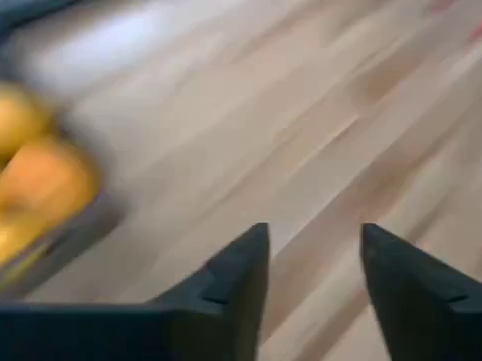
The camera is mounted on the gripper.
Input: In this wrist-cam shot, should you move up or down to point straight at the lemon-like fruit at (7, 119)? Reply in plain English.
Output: It has to go up to point at the lemon-like fruit at (7, 119).
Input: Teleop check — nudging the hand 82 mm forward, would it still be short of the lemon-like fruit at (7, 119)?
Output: Yep
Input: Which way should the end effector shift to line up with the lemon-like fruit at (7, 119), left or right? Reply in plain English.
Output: Left, as far as I can tell.
